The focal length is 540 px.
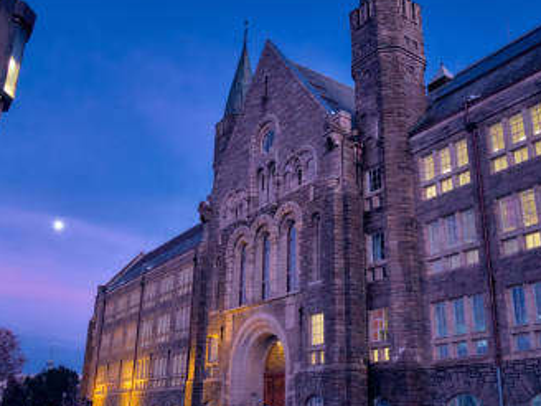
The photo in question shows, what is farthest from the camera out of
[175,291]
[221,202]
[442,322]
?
[175,291]

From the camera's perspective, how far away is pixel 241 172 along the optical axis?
3735cm

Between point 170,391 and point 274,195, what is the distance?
63.1 ft

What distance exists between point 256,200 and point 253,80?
9527 mm

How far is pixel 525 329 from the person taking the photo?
69.4 feet

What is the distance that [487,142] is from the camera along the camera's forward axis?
24.5 metres

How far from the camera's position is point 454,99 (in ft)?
92.2

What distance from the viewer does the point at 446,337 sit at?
78.3 ft

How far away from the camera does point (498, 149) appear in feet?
78.6

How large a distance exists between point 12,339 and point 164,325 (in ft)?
83.6

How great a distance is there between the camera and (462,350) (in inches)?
909

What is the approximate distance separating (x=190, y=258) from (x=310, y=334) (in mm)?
18709

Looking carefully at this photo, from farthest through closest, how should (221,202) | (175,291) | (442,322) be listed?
(175,291), (221,202), (442,322)

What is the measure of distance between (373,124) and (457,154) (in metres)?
5.16

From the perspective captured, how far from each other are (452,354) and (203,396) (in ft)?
56.1

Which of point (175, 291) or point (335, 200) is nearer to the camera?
point (335, 200)

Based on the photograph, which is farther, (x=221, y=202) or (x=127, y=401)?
(x=127, y=401)

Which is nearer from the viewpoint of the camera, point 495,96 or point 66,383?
point 495,96

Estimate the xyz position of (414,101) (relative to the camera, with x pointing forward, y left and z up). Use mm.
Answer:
(29638, -7659, 5449)

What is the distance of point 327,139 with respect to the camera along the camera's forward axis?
29.3 meters

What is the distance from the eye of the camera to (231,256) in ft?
118

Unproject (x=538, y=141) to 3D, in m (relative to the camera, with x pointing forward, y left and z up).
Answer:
(22.51, -10.63, 2.47)

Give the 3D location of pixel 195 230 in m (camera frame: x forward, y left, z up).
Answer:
(55.28, 7.92, -2.84)
